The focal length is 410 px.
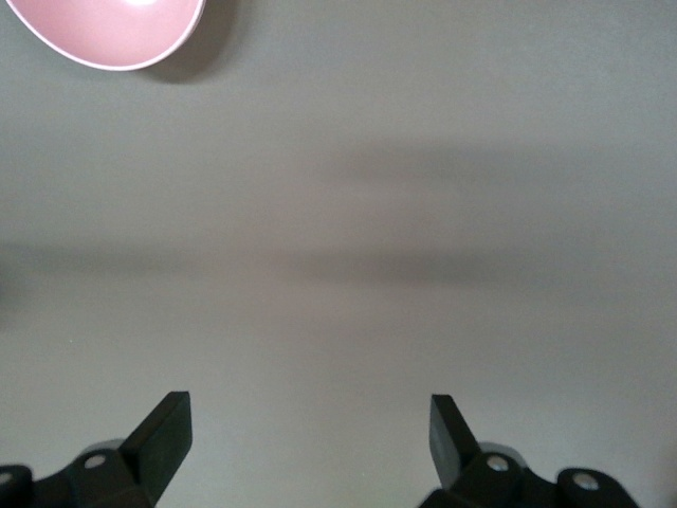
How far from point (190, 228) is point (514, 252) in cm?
31.1

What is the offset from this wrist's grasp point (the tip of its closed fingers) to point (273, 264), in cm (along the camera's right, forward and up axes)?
(-5.5, 23.2, 5.2)

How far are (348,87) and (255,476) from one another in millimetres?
463

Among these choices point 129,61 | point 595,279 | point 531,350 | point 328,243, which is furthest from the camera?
point 531,350

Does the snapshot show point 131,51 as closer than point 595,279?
Yes

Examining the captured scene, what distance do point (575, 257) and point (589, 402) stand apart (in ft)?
0.65

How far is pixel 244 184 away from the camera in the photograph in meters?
0.36

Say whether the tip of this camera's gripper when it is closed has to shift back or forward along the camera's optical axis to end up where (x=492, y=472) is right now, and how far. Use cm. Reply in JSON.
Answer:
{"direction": "back", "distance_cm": 6.3}

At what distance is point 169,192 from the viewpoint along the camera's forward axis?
1.198 feet

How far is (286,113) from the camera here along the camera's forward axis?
344 millimetres

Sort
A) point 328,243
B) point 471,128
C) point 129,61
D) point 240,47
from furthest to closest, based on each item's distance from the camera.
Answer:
1. point 328,243
2. point 471,128
3. point 240,47
4. point 129,61

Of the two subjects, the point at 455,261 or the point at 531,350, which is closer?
the point at 455,261

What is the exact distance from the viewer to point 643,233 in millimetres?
399

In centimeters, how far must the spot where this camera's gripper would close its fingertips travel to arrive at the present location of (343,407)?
32.6

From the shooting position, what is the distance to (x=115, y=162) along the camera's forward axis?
13.92 inches

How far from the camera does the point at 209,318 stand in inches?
16.38

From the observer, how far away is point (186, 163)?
356 millimetres

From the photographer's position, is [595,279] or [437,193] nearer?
[437,193]

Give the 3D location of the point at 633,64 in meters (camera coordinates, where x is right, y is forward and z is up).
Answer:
(0.244, 0.339, 0.160)

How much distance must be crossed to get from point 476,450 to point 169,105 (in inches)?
13.32

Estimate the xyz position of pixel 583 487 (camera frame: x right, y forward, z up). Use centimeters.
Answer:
(5.6, 9.3, -5.3)

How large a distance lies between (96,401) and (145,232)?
21.8 cm

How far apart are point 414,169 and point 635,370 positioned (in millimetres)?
357

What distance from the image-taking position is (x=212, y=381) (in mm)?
447

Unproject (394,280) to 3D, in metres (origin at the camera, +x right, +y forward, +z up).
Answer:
(0.052, 0.408, -0.025)

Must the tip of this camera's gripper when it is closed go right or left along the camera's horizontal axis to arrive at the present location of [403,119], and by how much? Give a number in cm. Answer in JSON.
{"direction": "right", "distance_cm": 6.4}

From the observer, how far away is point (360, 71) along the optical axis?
333mm
